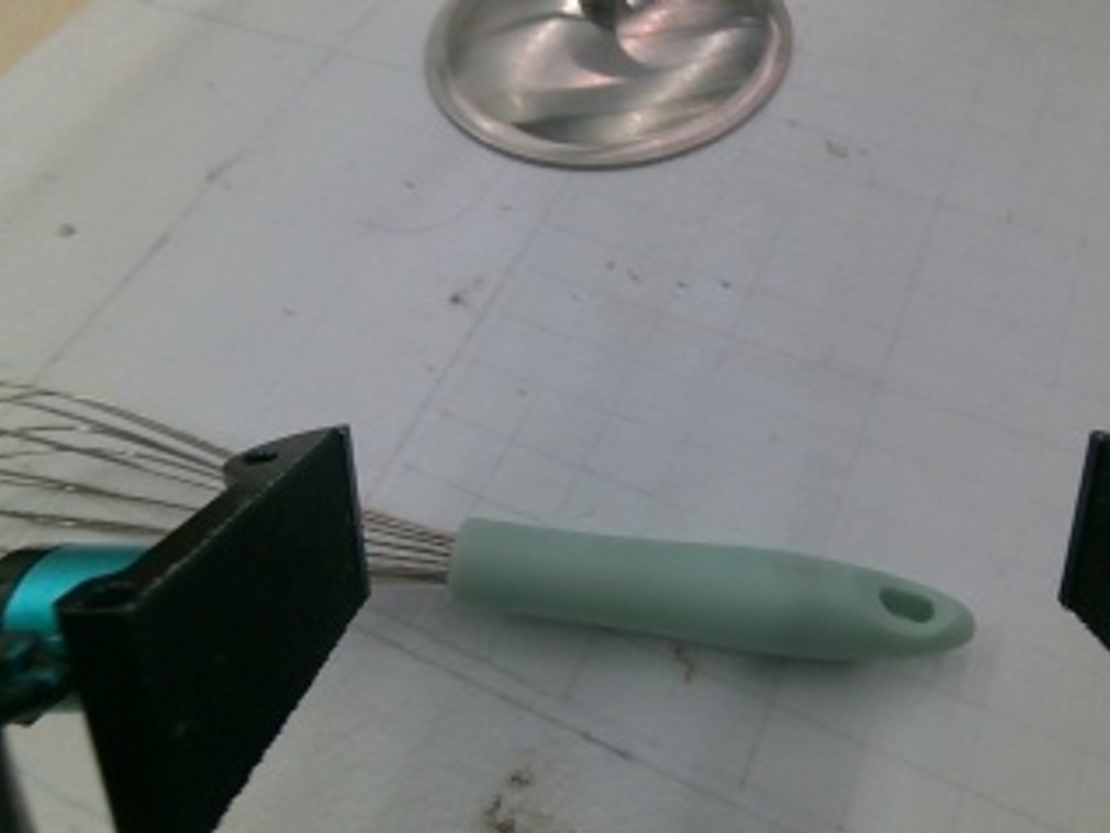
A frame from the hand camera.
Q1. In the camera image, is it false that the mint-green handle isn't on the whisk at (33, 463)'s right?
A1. Yes

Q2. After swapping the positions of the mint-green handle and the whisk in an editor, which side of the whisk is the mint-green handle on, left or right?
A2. Left

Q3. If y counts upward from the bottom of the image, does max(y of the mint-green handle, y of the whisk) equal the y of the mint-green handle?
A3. No

